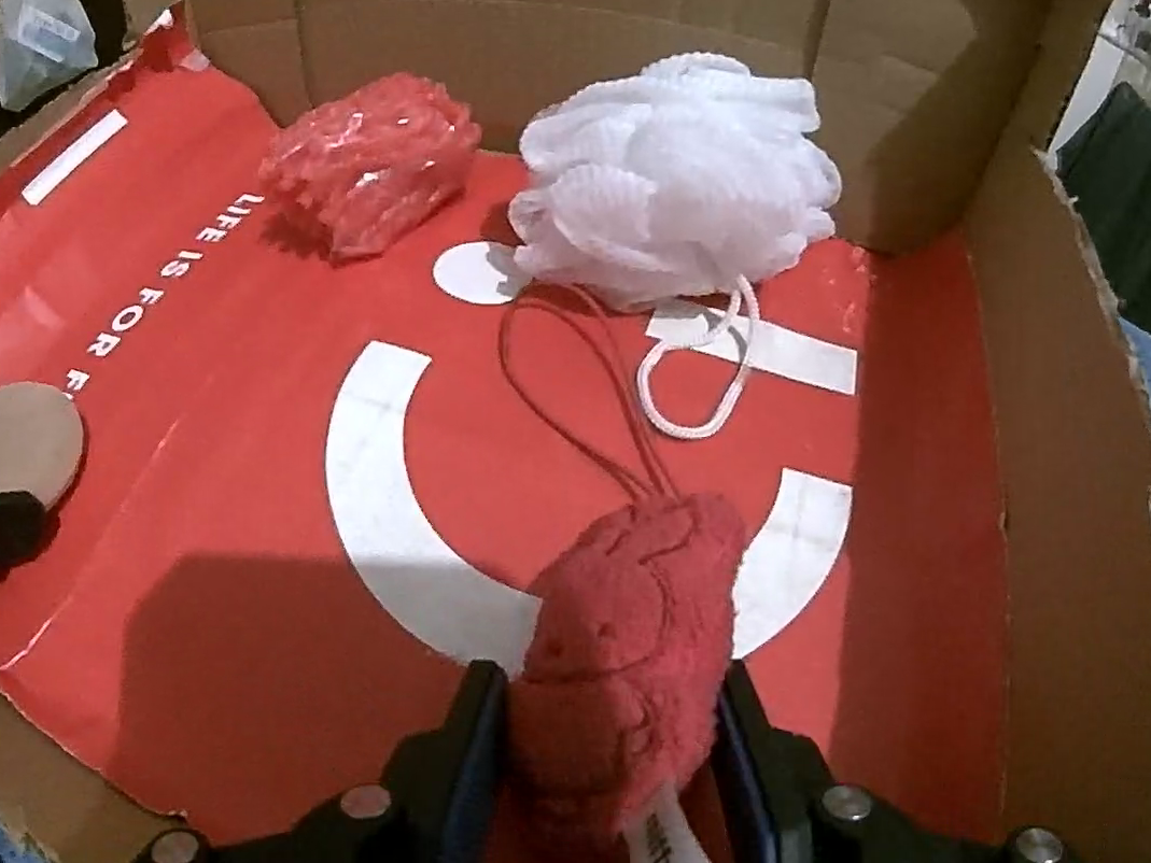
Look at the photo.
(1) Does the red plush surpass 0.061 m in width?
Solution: No
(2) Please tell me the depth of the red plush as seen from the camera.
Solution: The red plush appears at a camera distance of 0.103 m.
